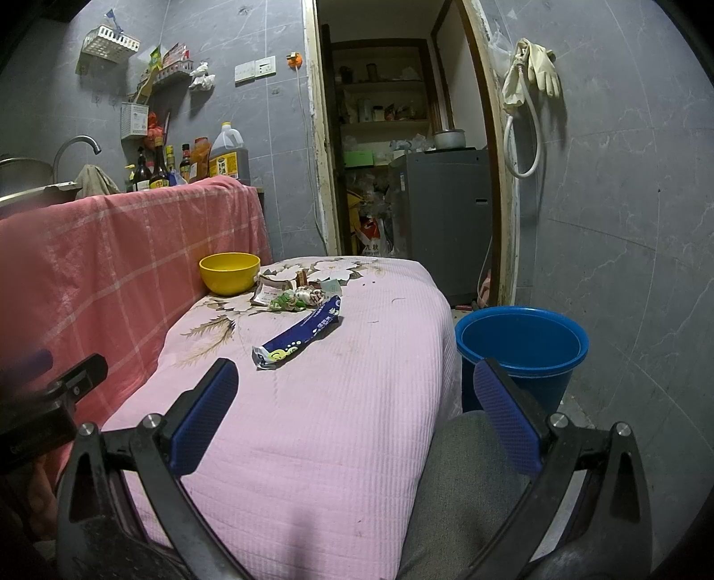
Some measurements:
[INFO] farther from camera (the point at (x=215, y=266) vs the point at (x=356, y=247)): point at (x=356, y=247)
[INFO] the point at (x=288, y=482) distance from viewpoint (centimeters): 16.1
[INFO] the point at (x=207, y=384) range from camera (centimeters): 8.6
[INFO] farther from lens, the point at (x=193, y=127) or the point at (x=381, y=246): point at (x=381, y=246)
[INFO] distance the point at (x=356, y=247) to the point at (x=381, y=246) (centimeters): 18.0
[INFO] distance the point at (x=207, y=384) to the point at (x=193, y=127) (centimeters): 118.3
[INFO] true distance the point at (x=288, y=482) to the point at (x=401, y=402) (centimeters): 12.8
